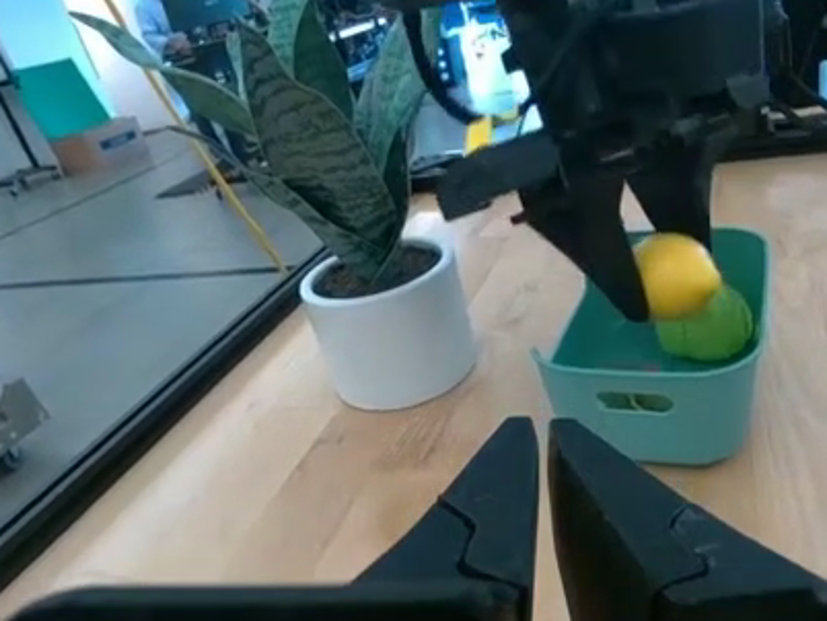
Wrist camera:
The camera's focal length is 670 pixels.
To bring the yellow lemon at (677, 270) to the potted plant at (381, 290), is the motion to the right or to the left in the image?
left

Can you confirm whether the yellow lemon at (677, 270) is wider than 2.2 centimetres?
yes

